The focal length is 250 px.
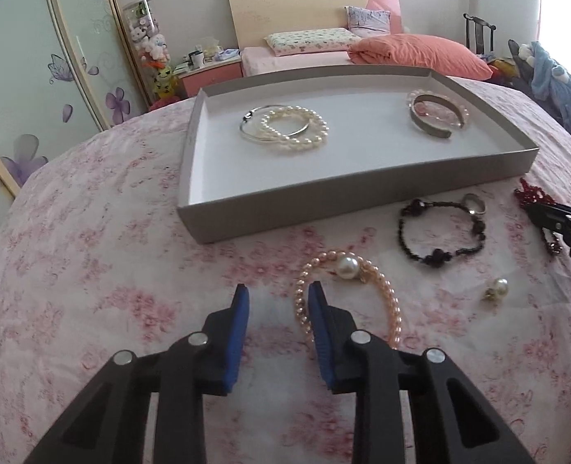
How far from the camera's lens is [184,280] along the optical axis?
14.2cm

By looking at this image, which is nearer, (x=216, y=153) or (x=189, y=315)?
(x=189, y=315)

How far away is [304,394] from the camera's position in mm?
99

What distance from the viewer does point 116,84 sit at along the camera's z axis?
123.9 centimetres

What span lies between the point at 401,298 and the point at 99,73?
180.8 cm

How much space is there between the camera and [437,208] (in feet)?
0.51

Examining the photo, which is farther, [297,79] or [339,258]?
[297,79]

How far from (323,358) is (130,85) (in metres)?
2.19

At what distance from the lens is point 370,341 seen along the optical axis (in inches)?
2.89

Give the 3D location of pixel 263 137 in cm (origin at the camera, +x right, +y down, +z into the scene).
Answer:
(-1.9, -8.5, 21.6)

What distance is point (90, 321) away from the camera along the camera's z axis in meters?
0.13

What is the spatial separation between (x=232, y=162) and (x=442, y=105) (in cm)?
24.5

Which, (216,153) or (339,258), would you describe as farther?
(216,153)

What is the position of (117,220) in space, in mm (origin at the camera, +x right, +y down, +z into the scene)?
(-142, -9, 181)

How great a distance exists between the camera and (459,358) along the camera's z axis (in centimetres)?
9.6

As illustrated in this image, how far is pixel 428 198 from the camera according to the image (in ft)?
0.53

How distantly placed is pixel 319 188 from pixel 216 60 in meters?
1.92
